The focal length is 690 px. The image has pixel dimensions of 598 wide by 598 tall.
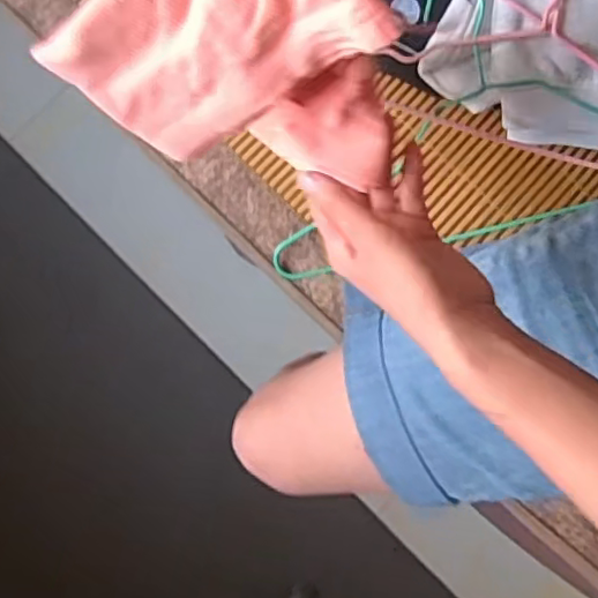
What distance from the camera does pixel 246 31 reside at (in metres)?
0.265

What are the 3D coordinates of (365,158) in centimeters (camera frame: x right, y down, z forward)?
(4.0, -8.4, 39.4)

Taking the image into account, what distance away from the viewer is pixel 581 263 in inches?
18.12

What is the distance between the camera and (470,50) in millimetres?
495

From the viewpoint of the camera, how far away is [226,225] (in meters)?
0.575

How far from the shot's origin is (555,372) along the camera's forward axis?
0.338m

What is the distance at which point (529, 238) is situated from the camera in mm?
501

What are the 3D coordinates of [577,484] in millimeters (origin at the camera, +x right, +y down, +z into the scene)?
(126, 79, 323)

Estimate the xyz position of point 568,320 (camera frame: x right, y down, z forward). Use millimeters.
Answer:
(179, 11, 453)

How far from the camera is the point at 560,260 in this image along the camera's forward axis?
0.471 metres

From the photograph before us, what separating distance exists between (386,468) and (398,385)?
0.201 ft

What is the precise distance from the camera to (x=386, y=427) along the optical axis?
19.50 inches

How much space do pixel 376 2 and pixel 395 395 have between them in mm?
310

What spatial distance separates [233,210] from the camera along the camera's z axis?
569mm
